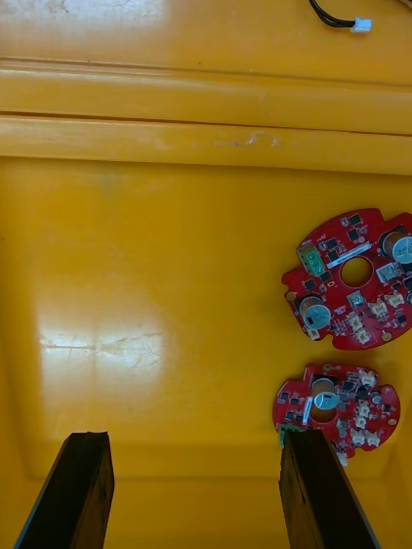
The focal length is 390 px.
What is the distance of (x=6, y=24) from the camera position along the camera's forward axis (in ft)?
0.586

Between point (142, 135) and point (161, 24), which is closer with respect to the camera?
point (142, 135)

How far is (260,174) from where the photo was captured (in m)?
0.216

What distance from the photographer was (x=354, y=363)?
0.276 meters

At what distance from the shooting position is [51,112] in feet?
0.457

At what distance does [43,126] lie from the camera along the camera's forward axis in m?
0.141

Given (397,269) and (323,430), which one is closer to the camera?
(397,269)

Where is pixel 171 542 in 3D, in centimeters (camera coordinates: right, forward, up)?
(-2.6, 29.0, -20.0)

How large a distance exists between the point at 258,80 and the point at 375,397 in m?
0.224

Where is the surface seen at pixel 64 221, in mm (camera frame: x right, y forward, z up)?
(-83, 223, 31)

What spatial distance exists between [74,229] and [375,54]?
18.8 cm

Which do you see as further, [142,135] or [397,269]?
[397,269]

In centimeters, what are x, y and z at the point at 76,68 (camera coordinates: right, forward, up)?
(-6.4, 18.5, 10.2)

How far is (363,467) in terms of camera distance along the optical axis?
0.326 m

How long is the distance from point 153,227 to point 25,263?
83mm

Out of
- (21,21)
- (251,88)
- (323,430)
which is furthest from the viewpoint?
(323,430)

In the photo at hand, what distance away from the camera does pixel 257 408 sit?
29.4 centimetres

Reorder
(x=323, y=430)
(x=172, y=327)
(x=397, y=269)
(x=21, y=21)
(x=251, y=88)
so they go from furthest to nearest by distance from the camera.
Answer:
(x=323, y=430) → (x=172, y=327) → (x=397, y=269) → (x=21, y=21) → (x=251, y=88)

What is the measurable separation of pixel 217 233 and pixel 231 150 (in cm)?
8.6

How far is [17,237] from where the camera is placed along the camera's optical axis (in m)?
0.227

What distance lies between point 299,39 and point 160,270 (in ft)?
0.480

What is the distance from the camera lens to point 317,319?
230mm

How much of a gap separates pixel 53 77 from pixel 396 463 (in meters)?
0.358
